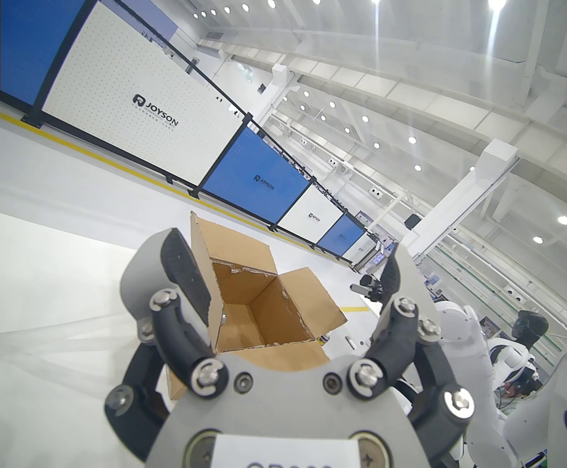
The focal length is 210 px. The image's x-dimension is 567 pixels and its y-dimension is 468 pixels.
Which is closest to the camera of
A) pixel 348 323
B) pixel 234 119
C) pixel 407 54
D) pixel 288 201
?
pixel 234 119

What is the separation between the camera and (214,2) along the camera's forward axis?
830.8cm

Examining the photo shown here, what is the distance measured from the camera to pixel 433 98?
7587 millimetres

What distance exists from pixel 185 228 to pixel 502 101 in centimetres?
994.1

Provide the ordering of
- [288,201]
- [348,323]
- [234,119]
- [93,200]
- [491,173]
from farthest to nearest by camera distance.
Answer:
1. [491,173]
2. [288,201]
3. [348,323]
4. [234,119]
5. [93,200]

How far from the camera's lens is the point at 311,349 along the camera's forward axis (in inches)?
19.81

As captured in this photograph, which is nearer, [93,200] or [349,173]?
[93,200]

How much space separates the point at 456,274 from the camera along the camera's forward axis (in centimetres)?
950.9

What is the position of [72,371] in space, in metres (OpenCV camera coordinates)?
(-0.345, 0.219, 0.307)

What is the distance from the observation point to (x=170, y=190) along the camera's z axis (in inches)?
92.84

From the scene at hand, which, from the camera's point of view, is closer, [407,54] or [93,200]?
[93,200]

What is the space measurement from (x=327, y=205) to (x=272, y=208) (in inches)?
49.53

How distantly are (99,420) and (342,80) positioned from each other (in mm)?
11681

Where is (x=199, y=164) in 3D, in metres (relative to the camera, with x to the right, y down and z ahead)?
(-1.058, -0.825, 2.456)

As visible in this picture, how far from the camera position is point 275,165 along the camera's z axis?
3028 mm

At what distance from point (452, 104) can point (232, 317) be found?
33.570 feet

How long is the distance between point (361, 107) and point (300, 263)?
914.6cm

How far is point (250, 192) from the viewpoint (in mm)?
3114

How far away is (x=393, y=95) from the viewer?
8.263 meters

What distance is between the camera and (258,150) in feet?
8.989

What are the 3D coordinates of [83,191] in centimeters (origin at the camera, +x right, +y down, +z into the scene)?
(-148.2, -30.6, 143.9)

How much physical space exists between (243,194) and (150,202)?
1339 millimetres
